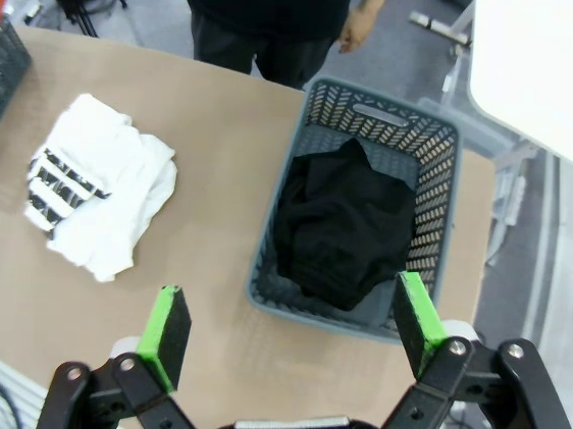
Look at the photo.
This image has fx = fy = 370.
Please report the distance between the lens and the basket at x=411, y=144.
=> About 55.7 cm.
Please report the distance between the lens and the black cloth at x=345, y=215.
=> About 40.5 cm.
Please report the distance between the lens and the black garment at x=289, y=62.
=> About 87.9 cm.
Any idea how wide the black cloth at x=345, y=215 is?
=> About 16.4 cm.
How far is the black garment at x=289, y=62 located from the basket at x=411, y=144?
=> About 45.6 cm.
